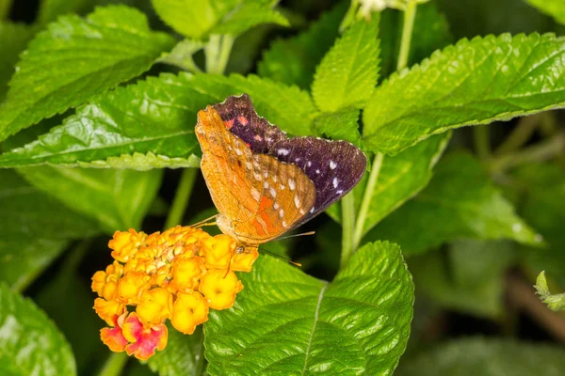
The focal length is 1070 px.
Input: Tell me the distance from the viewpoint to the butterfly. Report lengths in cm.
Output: 20.2 cm
